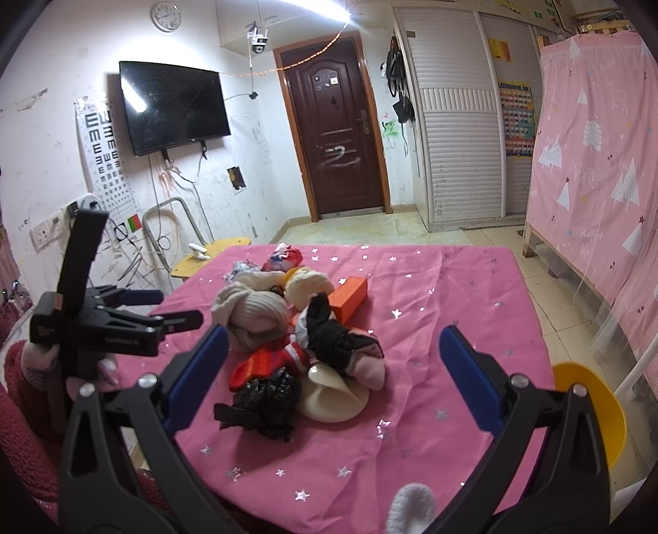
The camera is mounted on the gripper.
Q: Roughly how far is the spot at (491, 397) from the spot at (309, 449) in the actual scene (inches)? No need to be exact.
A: About 6 in, straight-line.
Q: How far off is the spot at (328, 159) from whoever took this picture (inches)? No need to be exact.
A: Depth: 100 in.
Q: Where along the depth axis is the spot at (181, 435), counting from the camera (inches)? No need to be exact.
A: Roughly 6 in.
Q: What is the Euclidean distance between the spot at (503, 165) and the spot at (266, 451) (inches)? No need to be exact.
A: The distance is about 92 in.
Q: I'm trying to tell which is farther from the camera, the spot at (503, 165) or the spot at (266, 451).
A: The spot at (503, 165) lies farther out.
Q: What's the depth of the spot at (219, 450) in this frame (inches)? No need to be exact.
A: Maybe 6 in.
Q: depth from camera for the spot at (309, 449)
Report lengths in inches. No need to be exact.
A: I'd estimate 6 in.
